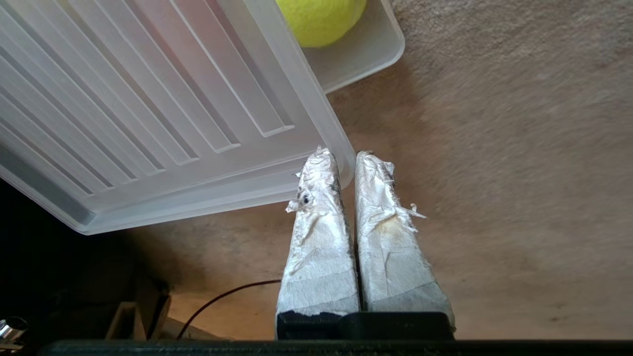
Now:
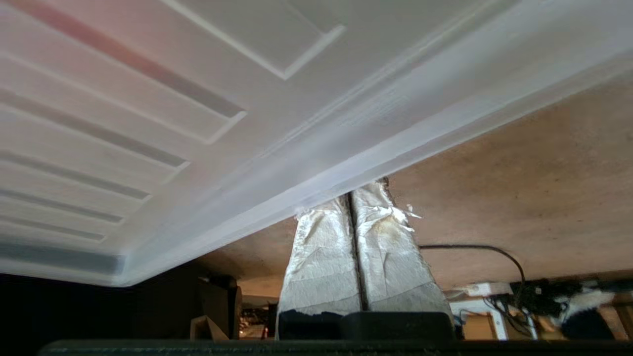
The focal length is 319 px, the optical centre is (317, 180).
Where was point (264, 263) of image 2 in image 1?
[203, 271]
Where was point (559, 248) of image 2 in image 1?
[456, 315]
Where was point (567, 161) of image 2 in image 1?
[442, 212]
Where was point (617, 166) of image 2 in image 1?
[474, 225]
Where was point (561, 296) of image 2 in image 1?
out of view
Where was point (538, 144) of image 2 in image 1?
[420, 191]
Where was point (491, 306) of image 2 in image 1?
out of view
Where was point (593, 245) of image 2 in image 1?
[481, 317]
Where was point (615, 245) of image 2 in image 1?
[498, 321]
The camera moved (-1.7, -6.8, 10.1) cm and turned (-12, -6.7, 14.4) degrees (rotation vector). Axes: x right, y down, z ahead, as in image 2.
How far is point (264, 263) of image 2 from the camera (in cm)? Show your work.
Match in image 1: (203, 271)
Lens distortion: small
Without the rotation = (203, 271) rotated by (12, 6.7, -14.4) degrees = (263, 220)
Disparity in y = 220 - 263 = -43 px
Pixels from centre = 220 - 180 = 40 px
Depth = (focal length × move down - pixels from centre × move ahead) / disparity = (319 × (-6.8) - 40 × 10.1) / (-43) = (-2169.2 - 404) / (-43) = -2573.2 / (-43) = 59.8 cm
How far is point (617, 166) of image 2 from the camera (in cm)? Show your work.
Match in image 1: (474, 225)
Lens distortion: small
Without the rotation = (474, 225) rotated by (12, 6.7, -14.4) degrees = (522, 111)
Disparity in x = 522 - 617 = -95 px
Pixels from centre = 522 - 317 = 205 px
Depth = (focal length × move right - pixels from centre × move ahead) / disparity = (319 × (-1.7) - 205 × 10.1) / (-95) = (-542.3 - 2070.5) / (-95) = -2612.8 / (-95) = 27.5 cm
